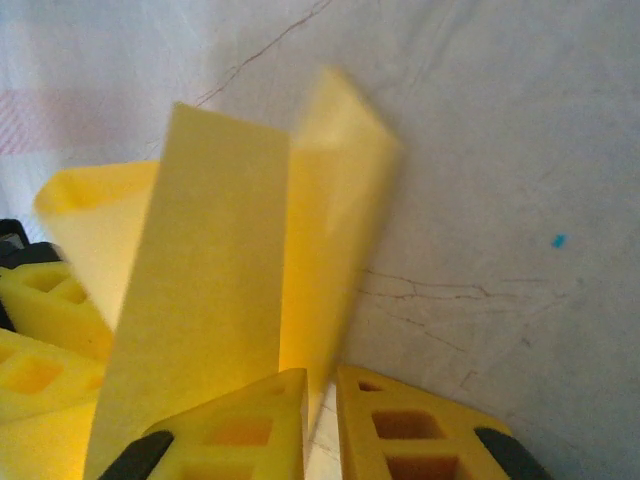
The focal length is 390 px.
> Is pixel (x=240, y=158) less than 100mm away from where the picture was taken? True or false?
True.
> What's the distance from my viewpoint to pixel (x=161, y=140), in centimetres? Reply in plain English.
The z-distance from the camera to pixel (x=161, y=140) is 12.9cm.
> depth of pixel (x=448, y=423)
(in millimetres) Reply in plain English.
Pixel (x=448, y=423) appears at a camera distance of 65mm.
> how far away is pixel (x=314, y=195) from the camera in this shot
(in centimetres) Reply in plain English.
The camera is separated from pixel (x=314, y=195) by 8.0cm.
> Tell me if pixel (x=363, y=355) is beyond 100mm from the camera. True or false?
False.
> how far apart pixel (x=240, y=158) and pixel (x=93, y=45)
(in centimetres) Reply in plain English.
The 3D distance between pixel (x=240, y=158) and pixel (x=93, y=45) comes to 12.4cm.
